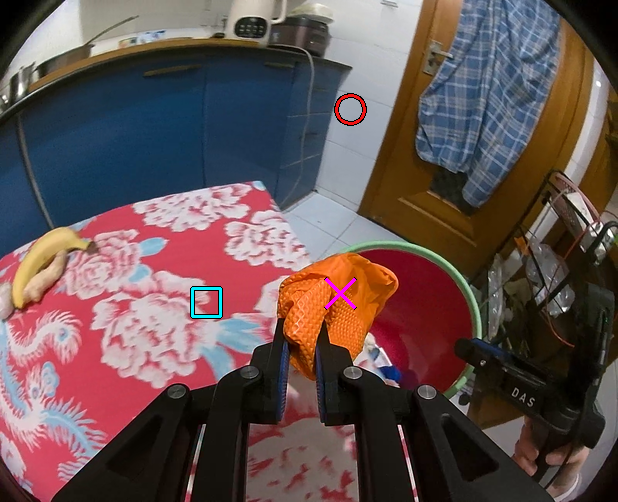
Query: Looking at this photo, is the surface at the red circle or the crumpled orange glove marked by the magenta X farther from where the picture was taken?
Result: The surface at the red circle
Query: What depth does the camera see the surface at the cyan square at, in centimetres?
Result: 21.1 cm
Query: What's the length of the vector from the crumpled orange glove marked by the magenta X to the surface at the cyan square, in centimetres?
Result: 14.2 cm
